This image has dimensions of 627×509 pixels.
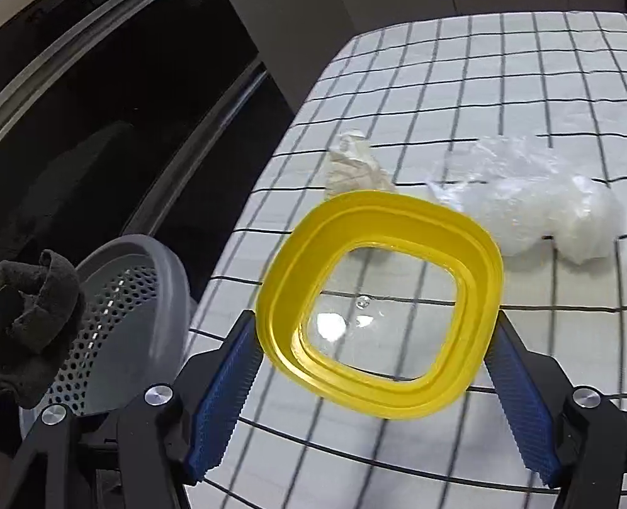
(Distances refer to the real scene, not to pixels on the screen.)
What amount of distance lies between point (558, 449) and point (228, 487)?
19.7cm

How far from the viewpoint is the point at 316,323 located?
23.9cm

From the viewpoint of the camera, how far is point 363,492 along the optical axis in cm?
16.5

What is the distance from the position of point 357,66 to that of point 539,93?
22.9 cm

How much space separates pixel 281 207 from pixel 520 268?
7.72 inches

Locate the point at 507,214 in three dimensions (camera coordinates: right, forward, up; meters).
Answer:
(0.100, 0.184, 0.020)

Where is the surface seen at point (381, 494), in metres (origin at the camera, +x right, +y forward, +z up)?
(0.028, 0.161, -0.118)

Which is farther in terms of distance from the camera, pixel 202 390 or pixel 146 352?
pixel 146 352

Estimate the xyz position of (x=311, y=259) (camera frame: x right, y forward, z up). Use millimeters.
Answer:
(-1, 132, -2)

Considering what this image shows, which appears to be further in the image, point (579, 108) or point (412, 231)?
point (579, 108)

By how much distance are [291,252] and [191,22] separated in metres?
0.687

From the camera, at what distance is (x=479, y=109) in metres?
0.287

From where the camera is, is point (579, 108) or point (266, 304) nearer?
point (266, 304)

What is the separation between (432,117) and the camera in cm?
30.7

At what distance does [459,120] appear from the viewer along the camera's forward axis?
289 mm

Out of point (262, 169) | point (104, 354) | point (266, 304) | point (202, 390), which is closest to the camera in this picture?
point (202, 390)

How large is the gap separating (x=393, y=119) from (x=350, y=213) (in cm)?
22.9

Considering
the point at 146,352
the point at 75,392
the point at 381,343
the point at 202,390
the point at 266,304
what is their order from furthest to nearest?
the point at 146,352 > the point at 75,392 > the point at 381,343 > the point at 266,304 > the point at 202,390

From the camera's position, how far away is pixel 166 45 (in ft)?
1.894

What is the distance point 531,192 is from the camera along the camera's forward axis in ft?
0.581

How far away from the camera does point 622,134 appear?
204 mm

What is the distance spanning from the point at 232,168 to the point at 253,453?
63.2 centimetres

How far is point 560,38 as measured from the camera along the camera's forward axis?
0.296 meters
